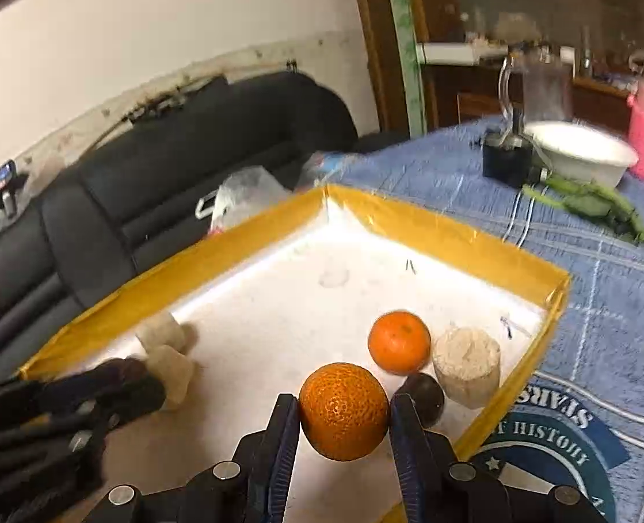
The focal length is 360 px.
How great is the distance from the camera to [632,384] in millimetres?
140

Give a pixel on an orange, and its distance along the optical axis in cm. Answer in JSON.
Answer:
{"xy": [343, 409], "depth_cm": 10.3}

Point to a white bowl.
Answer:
(582,151)

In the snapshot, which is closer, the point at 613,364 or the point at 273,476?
the point at 273,476

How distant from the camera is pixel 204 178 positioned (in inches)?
37.86

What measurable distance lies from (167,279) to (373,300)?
0.520ft

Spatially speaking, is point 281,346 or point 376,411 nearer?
point 376,411

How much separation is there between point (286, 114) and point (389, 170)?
2.595ft

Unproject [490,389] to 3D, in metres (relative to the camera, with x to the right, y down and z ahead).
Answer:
(0.083, 0.061, 0.152)

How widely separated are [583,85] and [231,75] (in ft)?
3.665

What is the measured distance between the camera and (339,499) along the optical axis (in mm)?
134

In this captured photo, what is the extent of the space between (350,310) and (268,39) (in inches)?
51.92

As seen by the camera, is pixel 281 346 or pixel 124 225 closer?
pixel 281 346

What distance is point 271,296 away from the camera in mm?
267

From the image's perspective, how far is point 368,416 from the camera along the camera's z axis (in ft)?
0.337

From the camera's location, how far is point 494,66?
0.814m

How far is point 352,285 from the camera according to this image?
26.1 centimetres

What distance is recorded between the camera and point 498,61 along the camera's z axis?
817 mm

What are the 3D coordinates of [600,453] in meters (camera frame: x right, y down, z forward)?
(0.143, 0.092, 0.118)

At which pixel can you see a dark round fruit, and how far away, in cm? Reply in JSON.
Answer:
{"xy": [425, 397], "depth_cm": 15.4}
